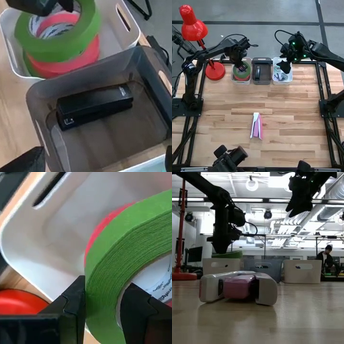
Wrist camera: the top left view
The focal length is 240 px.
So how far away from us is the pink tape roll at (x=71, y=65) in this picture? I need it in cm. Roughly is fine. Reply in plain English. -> The pink tape roll at (x=71, y=65) sits 36 cm from the camera.
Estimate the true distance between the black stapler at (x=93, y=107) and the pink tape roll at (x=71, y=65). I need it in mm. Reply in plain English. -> The distance of the black stapler at (x=93, y=107) from the pink tape roll at (x=71, y=65) is about 71 mm.
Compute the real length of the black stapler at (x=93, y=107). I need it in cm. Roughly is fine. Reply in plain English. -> The length of the black stapler at (x=93, y=107) is about 12 cm.
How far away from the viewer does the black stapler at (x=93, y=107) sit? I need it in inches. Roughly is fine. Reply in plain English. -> From the viewpoint of this photo, the black stapler at (x=93, y=107) is 14 in away.
